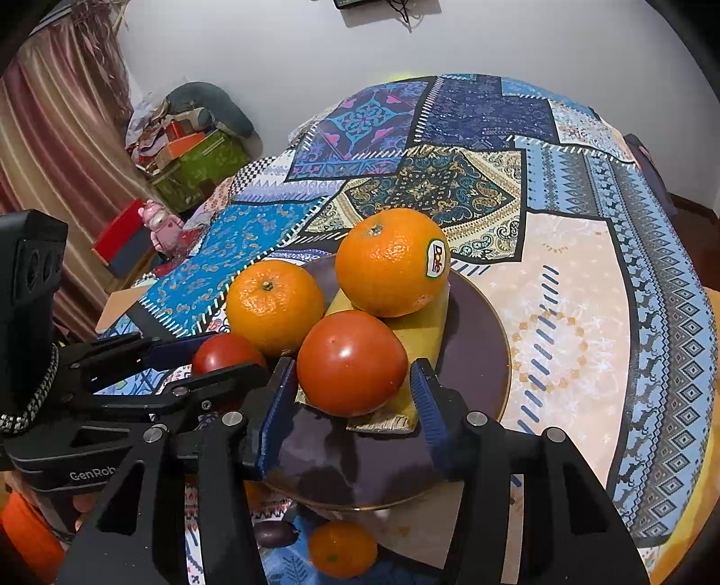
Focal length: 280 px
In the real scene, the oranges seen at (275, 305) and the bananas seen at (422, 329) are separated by 9 centimetres, point to point.
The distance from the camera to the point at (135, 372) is 13 centimetres.
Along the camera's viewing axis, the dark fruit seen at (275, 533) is 11 centimetres out.
